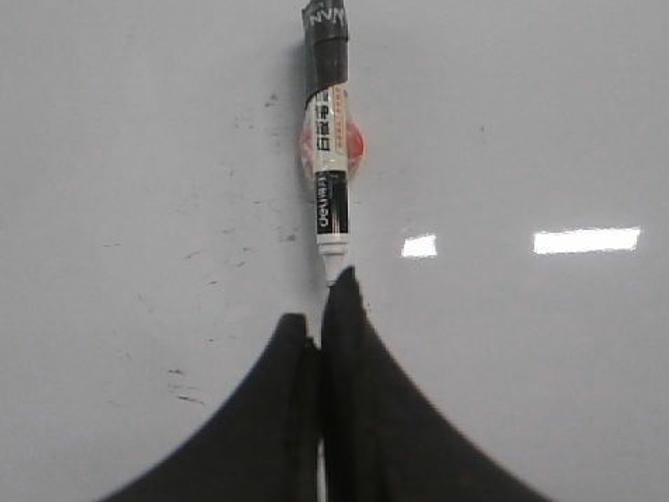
From where the picture was taken, the black-and-white marker at x=330, y=136 is about 301 mm away.
Straight-line distance, the black-and-white marker at x=330, y=136 to the point at x=305, y=429: 218 mm.
In this photo, of the point at x=509, y=80 and the point at x=298, y=419, the more distant one is the point at x=509, y=80.
In camera coordinates, the point at x=161, y=103 has a depth of 332 mm.
By my estimate, the point at x=305, y=429 is 97 mm from the camera.
